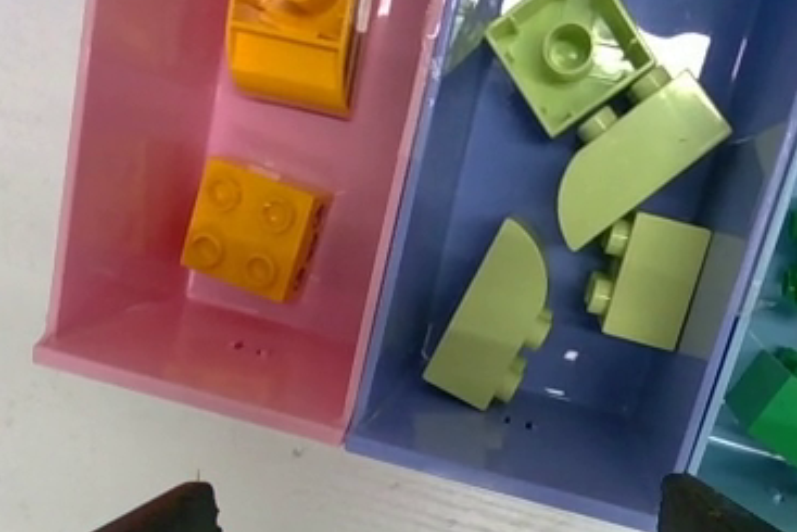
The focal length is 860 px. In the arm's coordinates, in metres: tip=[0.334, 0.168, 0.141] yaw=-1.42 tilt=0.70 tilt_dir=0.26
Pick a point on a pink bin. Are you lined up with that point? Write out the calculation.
Pink bin: at (137, 322)
Going straight down, the gripper lands at: (466, 432)
Offset right in the picture ~ -0.088 m
Offset up in the picture ~ 0.025 m
Picture right, in the arm's axes = (cos(yaw), sin(yaw)) = (cos(-1.42), sin(-1.42)) = (0.150, -0.989)
Picture up, in the arm's axes = (-sin(yaw), cos(yaw)) = (0.989, 0.150)
Move = offset right * picture right + offset up * picture up = -0.088 * (0.150, -0.989) + 0.025 * (0.989, 0.150) = (0.012, 0.091) m
Target = tip + move = (0.334, 0.168) + (0.012, 0.091) = (0.346, 0.259) m
Length of the move = sqrt(0.012**2 + 0.091**2) = 0.092 m
Lined up (within 0.02 m)? 0.092 >= 0.02, so no
